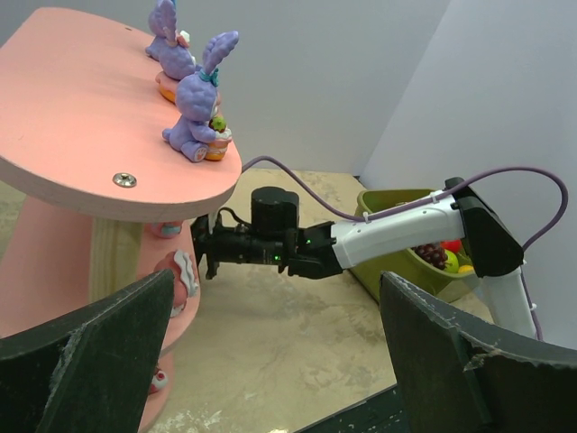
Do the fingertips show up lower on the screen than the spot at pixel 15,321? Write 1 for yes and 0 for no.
0
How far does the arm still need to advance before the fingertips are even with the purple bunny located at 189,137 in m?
0.135 meters
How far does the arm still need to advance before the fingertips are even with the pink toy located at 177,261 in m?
0.102 meters
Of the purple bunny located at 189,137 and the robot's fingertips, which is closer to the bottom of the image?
the robot's fingertips
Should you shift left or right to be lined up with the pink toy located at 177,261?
left
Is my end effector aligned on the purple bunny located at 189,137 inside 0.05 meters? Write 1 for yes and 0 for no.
0
